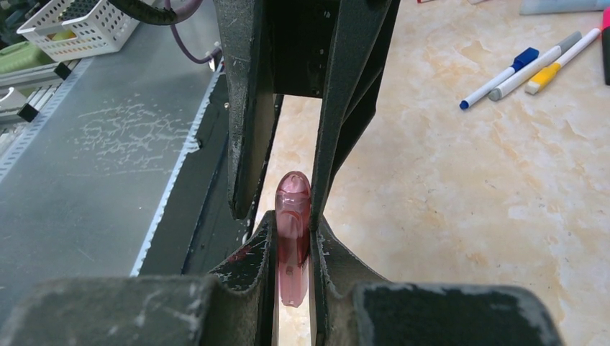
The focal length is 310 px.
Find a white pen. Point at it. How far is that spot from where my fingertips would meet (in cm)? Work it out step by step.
Where the fingertips would meet: pixel (296, 218), depth ≈ 14.9 cm
White pen: pixel (547, 58), depth ≈ 32.6 cm
Forward = object depth − fingertip depth = 32.6 − 14.9 = 17.7 cm
Right of the fingertips ≈ 26.1 cm
Down from the fingertips ≈ -14.5 cm
Total distance = √(forward² + right² + down²) = √(17.7² + 26.1² + (-14.5)²) = 34.7 cm
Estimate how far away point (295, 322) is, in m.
0.264
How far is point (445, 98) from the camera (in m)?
0.349
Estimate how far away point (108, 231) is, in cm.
37.6
